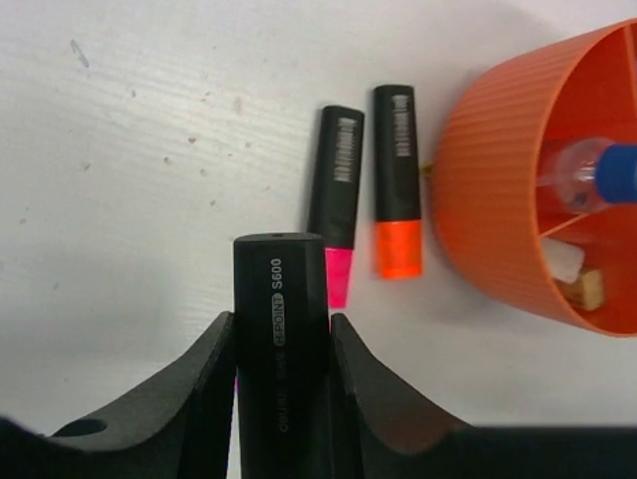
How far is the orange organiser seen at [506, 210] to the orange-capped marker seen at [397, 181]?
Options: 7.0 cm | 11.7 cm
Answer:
7.0 cm
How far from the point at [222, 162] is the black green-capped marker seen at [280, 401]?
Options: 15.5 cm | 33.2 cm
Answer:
15.5 cm
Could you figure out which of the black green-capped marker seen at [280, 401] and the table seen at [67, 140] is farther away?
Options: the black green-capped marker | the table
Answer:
the table
